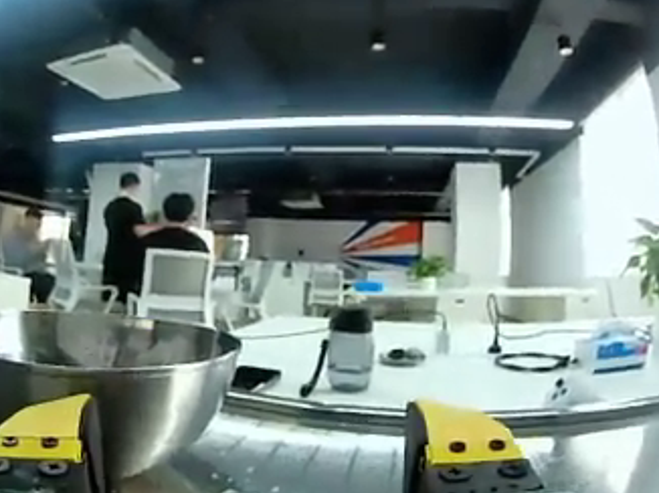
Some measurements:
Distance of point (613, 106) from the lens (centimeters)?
313cm

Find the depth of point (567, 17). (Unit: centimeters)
245cm

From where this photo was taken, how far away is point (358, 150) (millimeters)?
5055mm

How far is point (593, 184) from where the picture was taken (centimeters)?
364cm

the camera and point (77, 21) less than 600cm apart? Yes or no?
Yes

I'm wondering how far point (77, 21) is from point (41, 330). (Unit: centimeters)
319cm

